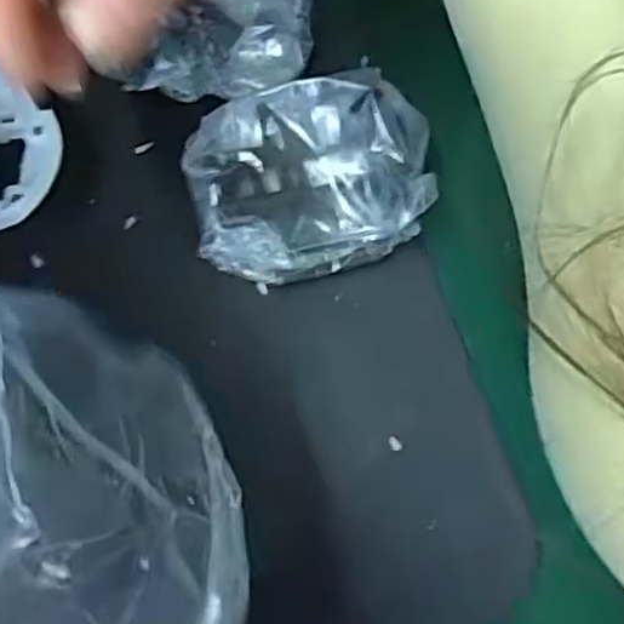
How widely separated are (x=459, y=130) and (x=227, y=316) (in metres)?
0.113

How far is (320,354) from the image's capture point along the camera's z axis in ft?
0.923

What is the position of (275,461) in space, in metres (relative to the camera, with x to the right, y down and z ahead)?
(-0.012, 0.048, 0.273)

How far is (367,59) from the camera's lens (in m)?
0.306

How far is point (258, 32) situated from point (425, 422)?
0.145 metres

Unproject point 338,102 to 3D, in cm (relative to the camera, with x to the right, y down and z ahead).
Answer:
(0.9, -7.1, 26.9)

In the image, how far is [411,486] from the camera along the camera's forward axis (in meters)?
0.272

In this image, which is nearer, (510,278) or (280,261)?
(280,261)

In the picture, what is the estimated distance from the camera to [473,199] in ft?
0.993

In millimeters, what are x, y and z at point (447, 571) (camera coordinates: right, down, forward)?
(42, 79, 266)

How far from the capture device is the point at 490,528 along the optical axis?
268 millimetres

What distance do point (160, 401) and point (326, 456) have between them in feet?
0.301

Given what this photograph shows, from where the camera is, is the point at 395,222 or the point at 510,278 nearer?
the point at 395,222

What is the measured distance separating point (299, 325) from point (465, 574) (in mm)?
94

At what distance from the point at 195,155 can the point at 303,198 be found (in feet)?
0.125

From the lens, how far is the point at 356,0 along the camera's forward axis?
302 millimetres

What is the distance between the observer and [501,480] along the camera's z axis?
273 millimetres

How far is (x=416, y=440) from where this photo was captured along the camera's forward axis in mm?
275

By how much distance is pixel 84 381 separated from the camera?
191 mm

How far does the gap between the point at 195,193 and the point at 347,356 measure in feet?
0.247
